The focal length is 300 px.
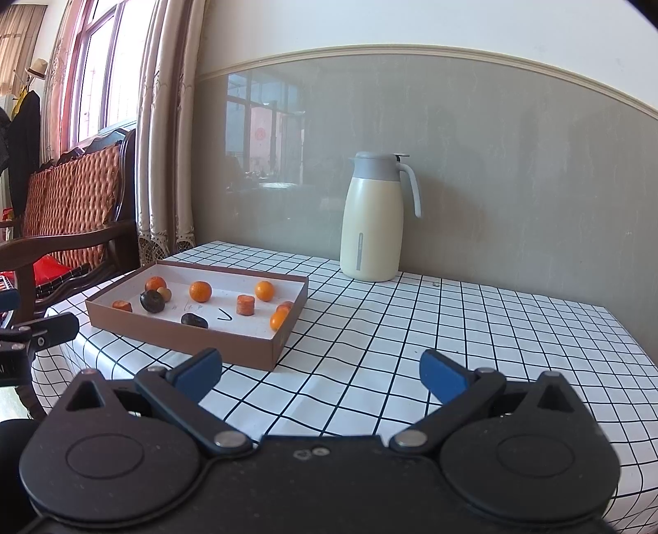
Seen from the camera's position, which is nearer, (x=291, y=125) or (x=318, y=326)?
(x=318, y=326)

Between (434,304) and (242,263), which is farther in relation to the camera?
(242,263)

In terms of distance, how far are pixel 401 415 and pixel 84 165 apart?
4.732 feet

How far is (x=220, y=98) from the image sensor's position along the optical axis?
2.600 feet

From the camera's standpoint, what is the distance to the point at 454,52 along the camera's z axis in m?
0.53

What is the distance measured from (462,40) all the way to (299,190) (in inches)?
23.35

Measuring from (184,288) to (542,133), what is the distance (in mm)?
852

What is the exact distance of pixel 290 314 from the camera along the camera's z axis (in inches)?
16.18

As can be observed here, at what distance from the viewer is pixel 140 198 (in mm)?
809

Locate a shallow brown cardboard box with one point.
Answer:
(193,335)

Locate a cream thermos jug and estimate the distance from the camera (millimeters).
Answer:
[374,217], 599 millimeters

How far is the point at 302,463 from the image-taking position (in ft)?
0.17

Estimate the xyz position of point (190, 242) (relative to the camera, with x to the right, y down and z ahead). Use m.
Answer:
(-0.416, -0.115, 0.911)

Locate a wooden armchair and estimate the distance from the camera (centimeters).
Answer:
[69, 205], 102.2 centimeters

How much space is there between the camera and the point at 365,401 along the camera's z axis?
1.023 feet

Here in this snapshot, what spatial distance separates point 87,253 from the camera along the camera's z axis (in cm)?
90.7

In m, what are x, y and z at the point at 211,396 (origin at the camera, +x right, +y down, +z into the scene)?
(-0.120, 0.128, 0.304)

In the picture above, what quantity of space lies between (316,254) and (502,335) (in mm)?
516

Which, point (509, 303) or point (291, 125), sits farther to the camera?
point (291, 125)

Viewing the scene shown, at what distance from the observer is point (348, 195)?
0.63 metres
